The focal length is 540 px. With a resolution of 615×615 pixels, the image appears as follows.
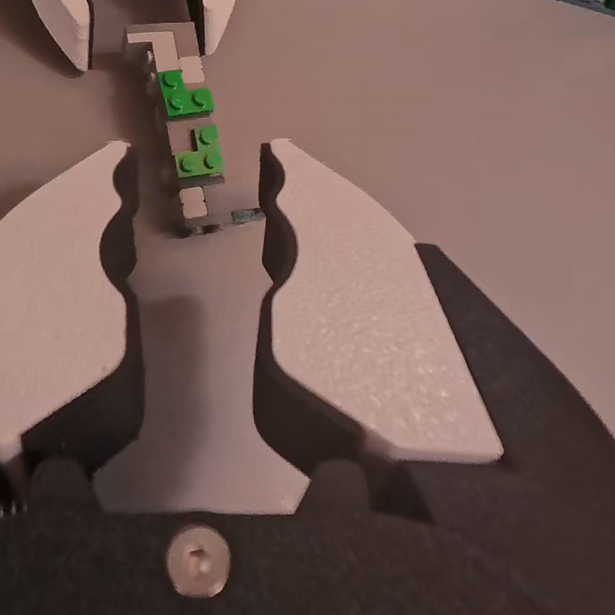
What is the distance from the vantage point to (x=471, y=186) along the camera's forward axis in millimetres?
231

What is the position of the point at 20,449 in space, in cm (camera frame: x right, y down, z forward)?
(-3.4, 1.6, 6.3)

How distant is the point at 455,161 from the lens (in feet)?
0.754

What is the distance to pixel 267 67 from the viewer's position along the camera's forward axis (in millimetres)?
202

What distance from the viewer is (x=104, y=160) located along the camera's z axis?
10.6cm

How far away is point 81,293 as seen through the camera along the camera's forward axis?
0.080 m

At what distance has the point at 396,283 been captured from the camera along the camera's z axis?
9.1 cm

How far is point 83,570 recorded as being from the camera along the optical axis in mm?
53

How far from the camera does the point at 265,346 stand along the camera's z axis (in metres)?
0.079

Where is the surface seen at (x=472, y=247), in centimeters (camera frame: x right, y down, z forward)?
(6.2, -2.7, 22.6)

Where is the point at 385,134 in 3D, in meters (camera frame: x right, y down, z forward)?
(0.031, -0.073, 0.219)

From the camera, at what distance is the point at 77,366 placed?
71 mm
